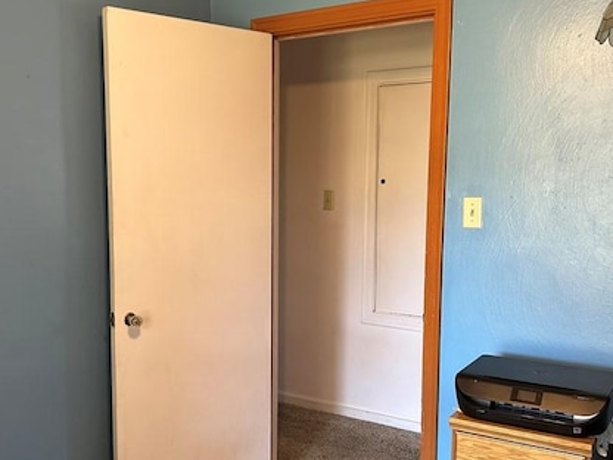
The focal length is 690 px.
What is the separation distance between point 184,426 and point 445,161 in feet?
4.57

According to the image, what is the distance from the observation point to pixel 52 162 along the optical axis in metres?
2.28

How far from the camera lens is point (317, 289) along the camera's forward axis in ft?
13.0

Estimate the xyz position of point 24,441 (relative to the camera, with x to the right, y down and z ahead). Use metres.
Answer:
(-0.94, 0.70, 2.22)

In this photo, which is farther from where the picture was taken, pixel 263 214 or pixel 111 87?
pixel 263 214

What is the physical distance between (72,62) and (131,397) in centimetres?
118

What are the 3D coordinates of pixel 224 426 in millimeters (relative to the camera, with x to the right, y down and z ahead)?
(-331, 796, 2737)

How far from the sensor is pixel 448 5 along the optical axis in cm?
244

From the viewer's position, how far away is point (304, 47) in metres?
3.92

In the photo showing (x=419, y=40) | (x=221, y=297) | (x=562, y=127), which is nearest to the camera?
(x=562, y=127)

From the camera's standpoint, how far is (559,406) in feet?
6.13

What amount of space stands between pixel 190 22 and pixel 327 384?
2252 millimetres

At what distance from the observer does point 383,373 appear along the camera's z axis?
3.77 metres

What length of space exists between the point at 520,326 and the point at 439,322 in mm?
289

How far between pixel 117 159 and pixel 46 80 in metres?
0.34

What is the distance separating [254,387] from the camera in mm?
2843

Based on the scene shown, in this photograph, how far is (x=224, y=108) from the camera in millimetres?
2658

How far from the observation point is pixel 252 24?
289 cm

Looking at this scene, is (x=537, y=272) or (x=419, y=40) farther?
(x=419, y=40)

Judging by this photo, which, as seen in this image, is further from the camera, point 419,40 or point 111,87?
point 419,40

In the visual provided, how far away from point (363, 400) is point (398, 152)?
4.54ft

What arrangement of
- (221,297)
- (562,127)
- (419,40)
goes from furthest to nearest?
(419,40) > (221,297) > (562,127)

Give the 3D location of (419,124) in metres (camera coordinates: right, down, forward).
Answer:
(0.58, -0.54, 3.60)
